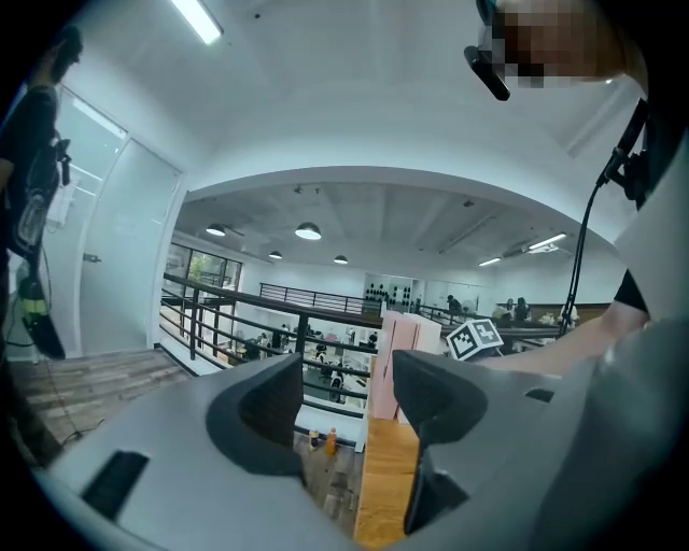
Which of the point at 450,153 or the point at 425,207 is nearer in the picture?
the point at 450,153

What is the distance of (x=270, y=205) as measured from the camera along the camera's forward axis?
14.420ft

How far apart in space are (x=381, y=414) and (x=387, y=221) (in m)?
5.169

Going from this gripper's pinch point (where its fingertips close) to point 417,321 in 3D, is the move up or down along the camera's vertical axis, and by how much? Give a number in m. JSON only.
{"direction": "down", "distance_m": 0.083}

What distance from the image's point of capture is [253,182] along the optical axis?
57.60 inches

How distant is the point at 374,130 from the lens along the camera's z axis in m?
1.227

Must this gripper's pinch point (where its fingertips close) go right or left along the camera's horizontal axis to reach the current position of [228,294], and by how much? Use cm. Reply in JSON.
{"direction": "left", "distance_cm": 107.1}

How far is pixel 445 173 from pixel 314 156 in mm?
1118

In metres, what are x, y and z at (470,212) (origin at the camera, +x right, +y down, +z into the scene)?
(3.168, -1.571, 3.407)

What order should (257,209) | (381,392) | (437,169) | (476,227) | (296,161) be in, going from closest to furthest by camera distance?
(381,392) → (437,169) → (296,161) → (476,227) → (257,209)

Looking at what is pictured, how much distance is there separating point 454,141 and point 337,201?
3441 millimetres

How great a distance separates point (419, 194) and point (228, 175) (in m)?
3.669

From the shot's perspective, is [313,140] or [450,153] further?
[313,140]

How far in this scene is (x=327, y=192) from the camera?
378.8cm

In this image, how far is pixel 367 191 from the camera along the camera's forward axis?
3607mm

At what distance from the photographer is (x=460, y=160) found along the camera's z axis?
105.3 centimetres

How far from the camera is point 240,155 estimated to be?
1.487m

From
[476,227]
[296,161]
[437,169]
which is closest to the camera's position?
[437,169]

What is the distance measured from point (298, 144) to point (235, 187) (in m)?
0.896

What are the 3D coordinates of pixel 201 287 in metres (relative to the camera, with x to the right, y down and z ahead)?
(-1.499, 0.143, 1.361)

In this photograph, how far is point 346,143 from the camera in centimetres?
124.4

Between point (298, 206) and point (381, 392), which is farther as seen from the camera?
point (298, 206)

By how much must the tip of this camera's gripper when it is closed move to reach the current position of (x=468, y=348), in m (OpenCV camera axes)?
(0.224, 0.087, 0.140)

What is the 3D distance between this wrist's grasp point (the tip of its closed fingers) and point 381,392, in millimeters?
421

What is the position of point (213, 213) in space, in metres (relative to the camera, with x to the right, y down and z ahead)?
(-4.267, -1.952, 4.208)

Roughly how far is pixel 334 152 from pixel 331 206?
3271 millimetres

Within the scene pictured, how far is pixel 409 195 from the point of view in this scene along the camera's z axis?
350.8 cm
